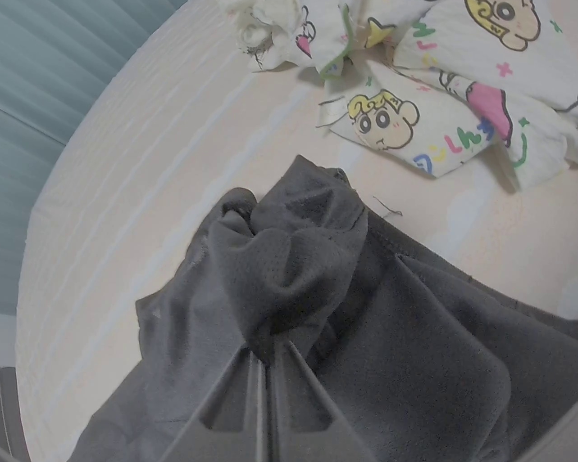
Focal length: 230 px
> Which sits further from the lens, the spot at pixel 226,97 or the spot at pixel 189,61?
the spot at pixel 189,61
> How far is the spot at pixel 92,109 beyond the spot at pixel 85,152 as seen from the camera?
about 0.213 meters
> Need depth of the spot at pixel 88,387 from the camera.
about 0.183 meters
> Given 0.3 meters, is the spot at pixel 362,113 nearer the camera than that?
yes
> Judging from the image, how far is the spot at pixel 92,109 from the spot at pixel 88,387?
about 0.995 meters
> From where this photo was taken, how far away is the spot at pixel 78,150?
about 0.512 meters
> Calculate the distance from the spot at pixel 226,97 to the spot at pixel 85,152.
about 0.513 meters
